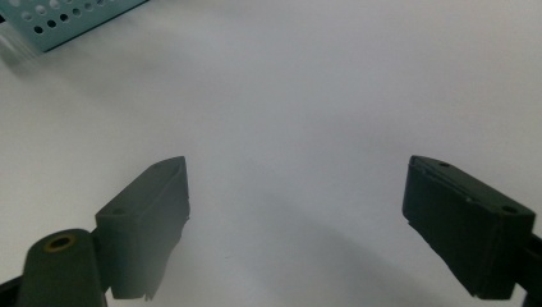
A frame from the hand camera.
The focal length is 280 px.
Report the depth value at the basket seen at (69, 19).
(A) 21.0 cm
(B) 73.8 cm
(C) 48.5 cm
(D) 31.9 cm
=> (D) 31.9 cm
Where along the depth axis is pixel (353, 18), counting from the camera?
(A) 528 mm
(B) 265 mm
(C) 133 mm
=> (B) 265 mm
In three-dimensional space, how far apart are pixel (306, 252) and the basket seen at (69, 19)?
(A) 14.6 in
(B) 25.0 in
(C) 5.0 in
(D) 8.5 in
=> (A) 14.6 in
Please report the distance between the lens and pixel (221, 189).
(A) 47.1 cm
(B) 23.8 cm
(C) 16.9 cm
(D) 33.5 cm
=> (C) 16.9 cm
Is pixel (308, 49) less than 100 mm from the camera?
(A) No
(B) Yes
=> (A) No
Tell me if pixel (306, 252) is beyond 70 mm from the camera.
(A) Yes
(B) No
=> (A) Yes
